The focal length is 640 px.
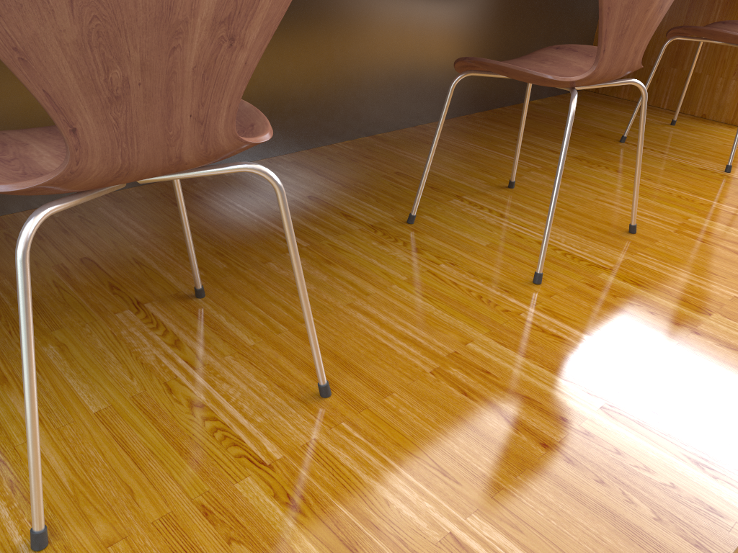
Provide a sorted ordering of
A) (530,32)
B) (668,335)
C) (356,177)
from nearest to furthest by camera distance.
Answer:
1. (668,335)
2. (356,177)
3. (530,32)

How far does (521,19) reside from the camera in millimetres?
2439

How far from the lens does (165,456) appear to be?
834 mm

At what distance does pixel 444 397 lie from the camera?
0.97 metres

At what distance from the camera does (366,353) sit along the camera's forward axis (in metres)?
1.06

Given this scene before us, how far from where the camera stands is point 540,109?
2.58 meters

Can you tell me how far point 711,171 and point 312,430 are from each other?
1.70 m

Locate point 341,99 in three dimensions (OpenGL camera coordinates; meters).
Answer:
(-0.09, 0.55, -1.98)

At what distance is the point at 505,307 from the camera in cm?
122

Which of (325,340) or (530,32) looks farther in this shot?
(530,32)

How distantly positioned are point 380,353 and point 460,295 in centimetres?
26

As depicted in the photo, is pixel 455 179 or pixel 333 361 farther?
pixel 455 179

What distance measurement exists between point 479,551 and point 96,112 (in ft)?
2.04

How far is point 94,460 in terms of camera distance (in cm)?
82

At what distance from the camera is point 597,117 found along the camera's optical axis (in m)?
2.53

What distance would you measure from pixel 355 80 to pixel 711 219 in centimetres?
109

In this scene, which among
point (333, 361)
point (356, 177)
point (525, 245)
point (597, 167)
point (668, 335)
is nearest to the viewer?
point (333, 361)

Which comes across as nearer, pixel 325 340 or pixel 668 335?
pixel 325 340

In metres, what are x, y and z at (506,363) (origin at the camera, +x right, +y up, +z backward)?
(0.23, -0.14, -1.06)

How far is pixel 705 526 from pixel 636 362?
0.34 metres

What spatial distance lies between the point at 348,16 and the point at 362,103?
0.89 feet

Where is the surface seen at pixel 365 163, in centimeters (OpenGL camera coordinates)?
(-1, 34, -189)

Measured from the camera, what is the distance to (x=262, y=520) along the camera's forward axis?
75 centimetres
